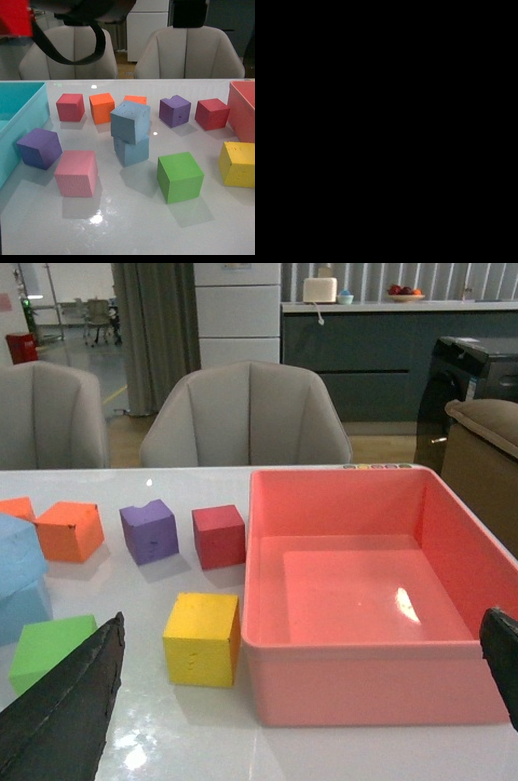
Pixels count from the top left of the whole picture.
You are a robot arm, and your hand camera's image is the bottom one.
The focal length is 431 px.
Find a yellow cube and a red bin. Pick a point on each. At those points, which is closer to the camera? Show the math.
Yellow cube: at (203, 636), depth ≈ 37.3 cm
Red bin: at (390, 668), depth ≈ 31.7 cm
Compare the depths: 31.7 < 37.3
Answer: red bin
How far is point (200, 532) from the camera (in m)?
0.538
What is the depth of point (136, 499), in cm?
75.4
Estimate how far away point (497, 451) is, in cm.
136.9
